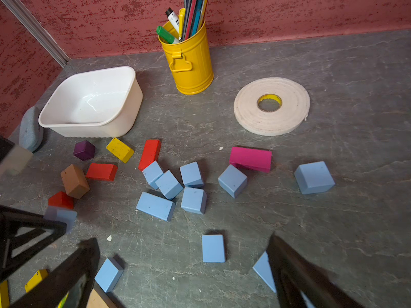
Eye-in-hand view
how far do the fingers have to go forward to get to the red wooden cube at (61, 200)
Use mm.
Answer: roughly 187 mm
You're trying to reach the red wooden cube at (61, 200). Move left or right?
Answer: left
